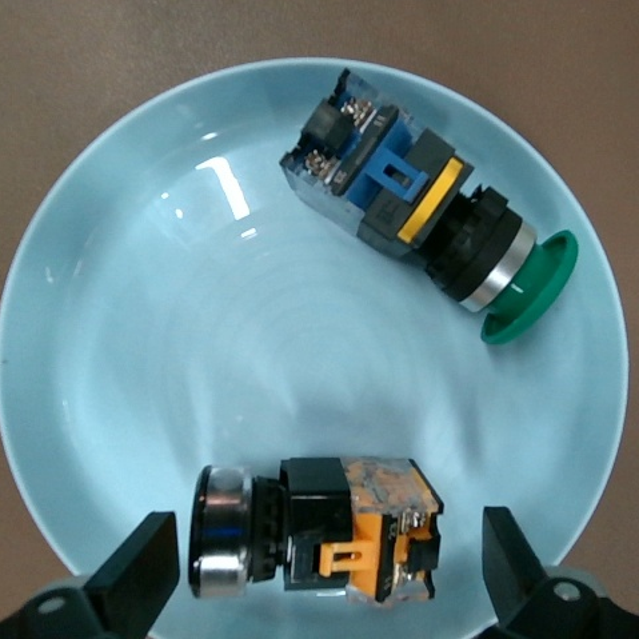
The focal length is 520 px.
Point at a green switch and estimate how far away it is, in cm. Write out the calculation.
Pixel: (428, 214)
Opposite edges: (307, 121), (550, 304)
Apparent span = √((550 − 307)² + (304 − 121)²) = 304 px
Real span ≈ 7.7 cm
Depth = focal length × real span ÷ apparent span = 520 × 7.7 ÷ 304 = 13.2 cm
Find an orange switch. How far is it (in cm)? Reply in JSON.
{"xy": [315, 534], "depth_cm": 13.7}
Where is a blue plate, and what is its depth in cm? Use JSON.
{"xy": [96, 346], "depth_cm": 16.6}
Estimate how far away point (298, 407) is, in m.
0.171
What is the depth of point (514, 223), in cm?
13.6
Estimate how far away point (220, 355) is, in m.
0.168
